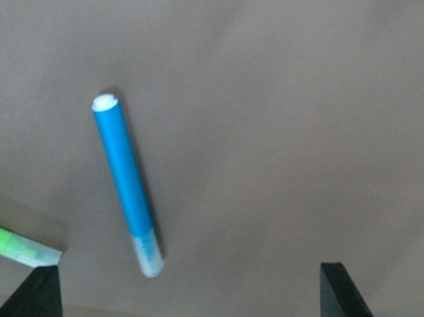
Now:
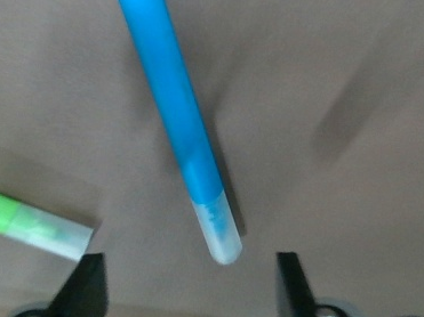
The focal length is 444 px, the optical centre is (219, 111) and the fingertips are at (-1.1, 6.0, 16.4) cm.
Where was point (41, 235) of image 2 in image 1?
[26, 256]
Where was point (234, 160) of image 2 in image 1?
[161, 206]
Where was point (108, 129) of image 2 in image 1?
[78, 186]
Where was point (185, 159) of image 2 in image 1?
[128, 207]
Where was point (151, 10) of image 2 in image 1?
[113, 122]
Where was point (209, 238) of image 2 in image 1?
[141, 259]
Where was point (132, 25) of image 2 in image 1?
[101, 130]
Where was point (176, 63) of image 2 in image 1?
[127, 151]
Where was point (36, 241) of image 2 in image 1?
[23, 259]
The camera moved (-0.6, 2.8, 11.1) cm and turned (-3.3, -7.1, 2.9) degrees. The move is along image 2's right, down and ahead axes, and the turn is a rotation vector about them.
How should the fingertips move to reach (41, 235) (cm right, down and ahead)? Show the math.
In image 1: (26, 256)
Lens distortion: small
Without the rotation = (26, 256) rotated by (3.3, 7.1, -2.9) degrees = (97, 230)
Parallax in x = 97 - 41 = 56 px
Pixels from centre = 97 - 219 = -122 px
Depth = (focal length × move right - pixels from centre × move ahead) / parallax = (444 × (-0.6) - (-122) × 11.1) / 56 = (-266.4 - (-1354.2)) / 56 = 1087.8 / 56 = 19.4 cm
Right of the camera = (x - centre x) × depth / focal length = (41 - 219) × 19.4 / 444 = -7.8 cm
Down from the camera = (y - centre y) × depth / focal length = (235 - 111) × 19.4 / 444 = 5.4 cm
Offset = (right, down, depth) - fingertips = (-7.8, 5.4, 19.4) - (-1.1, 6.0, 16.4) = (-6.7, -0.6, 3.0) cm
If I closed now, would that point be between the fingertips? no
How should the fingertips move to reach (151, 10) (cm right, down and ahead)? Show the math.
In image 1: (113, 122)
Lens distortion: small
Without the rotation = (113, 122) rotated by (3.3, 7.1, -2.9) degrees = (170, 100)
Parallax in y = 100 - 10 = 90 px
Pixels from centre = 100 - 111 = -11 px
Depth = (focal length × move down - pixels from centre × move ahead) / parallax = (444 × 2.8 - (-11) × 11.1) / 90 = (1243.2 - (-122.1)) / 90 = 1365.3 / 90 = 15.2 cm
Right of the camera = (x - centre x) × depth / focal length = (151 - 219) × 15.2 / 444 = -2.3 cm
Down from the camera = (y - centre y) × depth / focal length = (10 - 111) × 15.2 / 444 = -3.5 cm
Offset = (right, down, depth) - fingertips = (-2.3, -3.5, 15.2) - (-1.1, 6.0, 16.4) = (-1.2, -9.5, -1.2) cm
If I closed now, would that point be between the fingertips? no
